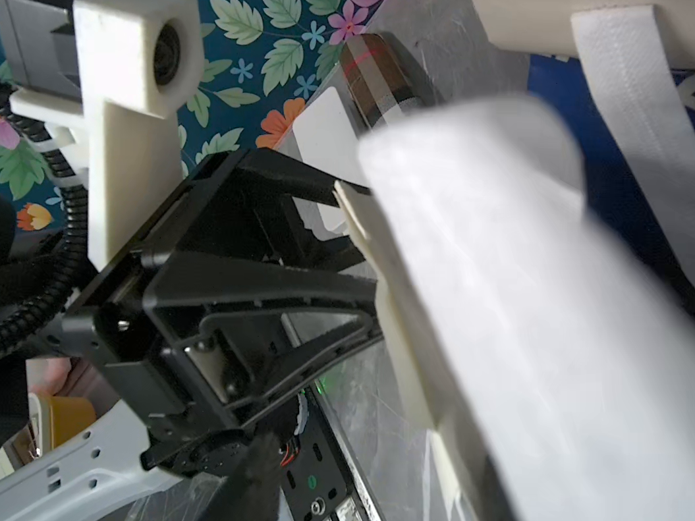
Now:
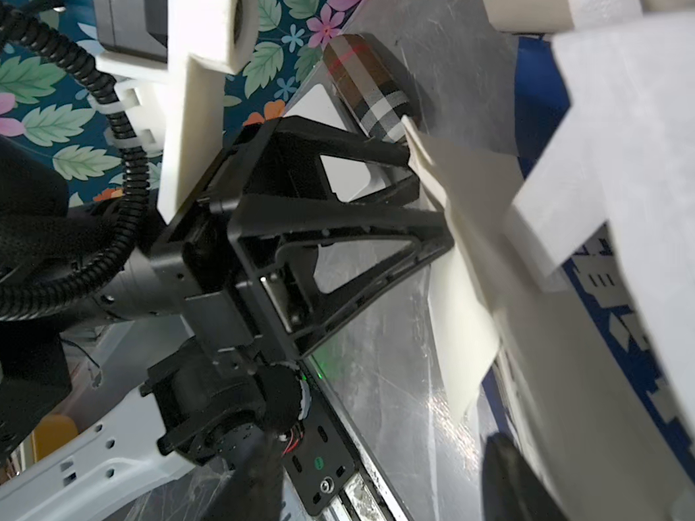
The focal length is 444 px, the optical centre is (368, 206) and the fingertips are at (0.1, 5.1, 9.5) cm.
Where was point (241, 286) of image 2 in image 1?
[166, 354]
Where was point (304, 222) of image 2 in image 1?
[231, 292]
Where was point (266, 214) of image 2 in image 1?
[190, 280]
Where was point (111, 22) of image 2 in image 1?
[22, 60]
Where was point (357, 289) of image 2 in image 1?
[306, 358]
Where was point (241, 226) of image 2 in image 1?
[157, 295]
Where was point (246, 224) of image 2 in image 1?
[163, 292]
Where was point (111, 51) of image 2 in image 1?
[27, 90]
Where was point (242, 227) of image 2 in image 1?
[158, 296]
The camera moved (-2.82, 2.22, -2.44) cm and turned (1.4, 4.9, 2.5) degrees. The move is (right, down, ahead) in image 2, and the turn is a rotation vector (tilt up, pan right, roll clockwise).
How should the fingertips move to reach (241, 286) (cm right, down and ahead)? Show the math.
Match in image 1: (166, 354)
Lens distortion: small
Without the rotation = (166, 354) rotated by (-1.4, -4.9, -2.5) degrees = (123, 383)
Parallax in x = 123 - 241 = -118 px
Pixels from centre = 123 - 368 = -245 px
Depth = (focal length · move right - pixels from centre · move ahead) / parallax = (444 · (-2.82) - (-245) · (-2.44)) / (-118) = (-1252.08 - 597.8) / (-118) = -1849.88 / (-118) = 15.7 cm
Right of the camera = (x - centre x) · depth / focal length = (241 - 368) · 15.7 / 444 = -4.5 cm
Down from the camera = (y - centre y) · depth / focal length = (286 - 206) · 15.7 / 444 = 2.8 cm
Offset = (right, down, depth) - fingertips = (-4.5, 2.8, 15.7) - (0.1, 5.1, 9.5) = (-4.6, -2.3, 6.2) cm
Would closing now pinch that exact spot? no
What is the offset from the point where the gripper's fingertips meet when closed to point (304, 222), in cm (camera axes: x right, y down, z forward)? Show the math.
Match in image 1: (231, 292)
Lens distortion: small
Without the rotation = (231, 292) rotated by (-1.4, -4.9, -2.5) degrees = (192, 313)
Parallax in x = 192 - 304 = -112 px
Pixels from centre = 192 - 368 = -176 px
Depth = (focal length · move right - pixels from centre · move ahead) / parallax = (444 · (-2.82) - (-176) · (-2.44)) / (-112) = (-1252.08 - 429.44) / (-112) = -1681.52 / (-112) = 15.0 cm
Right of the camera = (x - centre x) · depth / focal length = (304 - 368) · 15.0 / 444 = -2.2 cm
Down from the camera = (y - centre y) · depth / focal length = (222 - 206) · 15.0 / 444 = 0.5 cm
Offset = (right, down, depth) - fingertips = (-2.2, 0.5, 15.0) - (0.1, 5.1, 9.5) = (-2.3, -4.6, 5.5) cm
Would closing now pinch that exact spot? no
